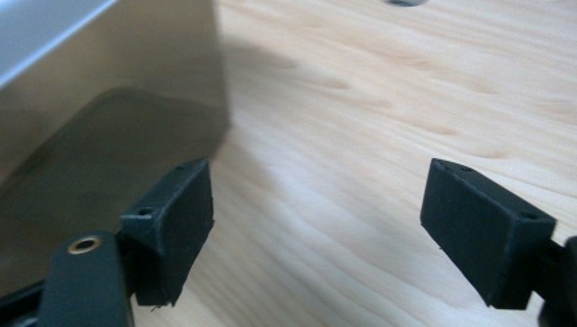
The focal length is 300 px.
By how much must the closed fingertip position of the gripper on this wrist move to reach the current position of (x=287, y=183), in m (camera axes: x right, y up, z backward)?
(-0.009, -0.006, -0.073)

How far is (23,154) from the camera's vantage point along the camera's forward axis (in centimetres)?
20.8

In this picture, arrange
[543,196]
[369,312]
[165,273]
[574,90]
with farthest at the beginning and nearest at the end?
[574,90], [543,196], [369,312], [165,273]

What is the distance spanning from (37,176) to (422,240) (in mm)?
246

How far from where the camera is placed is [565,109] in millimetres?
212

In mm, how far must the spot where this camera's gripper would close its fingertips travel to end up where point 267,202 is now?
71

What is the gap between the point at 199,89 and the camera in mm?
241

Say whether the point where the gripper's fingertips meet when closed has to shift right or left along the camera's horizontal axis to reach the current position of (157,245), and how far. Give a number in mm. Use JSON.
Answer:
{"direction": "left", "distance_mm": 38}

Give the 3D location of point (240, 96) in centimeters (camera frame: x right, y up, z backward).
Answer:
(-3.8, 5.3, -23.4)

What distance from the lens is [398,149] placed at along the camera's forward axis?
19.8 centimetres

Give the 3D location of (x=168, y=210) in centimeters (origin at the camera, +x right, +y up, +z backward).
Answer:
(-2.8, -1.1, -6.8)

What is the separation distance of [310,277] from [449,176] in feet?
0.303

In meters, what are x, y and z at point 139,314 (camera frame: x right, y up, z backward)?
(-0.069, -0.070, -0.136)

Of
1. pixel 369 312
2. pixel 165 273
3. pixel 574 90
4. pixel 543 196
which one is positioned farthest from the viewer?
pixel 574 90

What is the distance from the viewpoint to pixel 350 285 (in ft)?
0.487

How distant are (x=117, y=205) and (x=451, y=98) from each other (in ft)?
0.801

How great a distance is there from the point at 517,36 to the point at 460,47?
0.186 feet

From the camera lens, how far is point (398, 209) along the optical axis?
0.172m

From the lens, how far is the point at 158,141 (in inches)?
8.27

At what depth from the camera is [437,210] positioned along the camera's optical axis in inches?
3.61

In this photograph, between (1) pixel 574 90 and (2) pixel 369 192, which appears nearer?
(2) pixel 369 192

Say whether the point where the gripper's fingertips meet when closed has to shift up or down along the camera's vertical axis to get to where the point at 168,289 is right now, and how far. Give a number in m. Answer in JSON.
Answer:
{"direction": "down", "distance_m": 0.023}

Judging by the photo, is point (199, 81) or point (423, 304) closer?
point (423, 304)

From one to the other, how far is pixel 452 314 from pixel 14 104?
0.338 metres

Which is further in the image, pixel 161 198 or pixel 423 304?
pixel 423 304

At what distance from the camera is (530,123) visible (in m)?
0.206

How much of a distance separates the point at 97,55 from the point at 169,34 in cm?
6.8
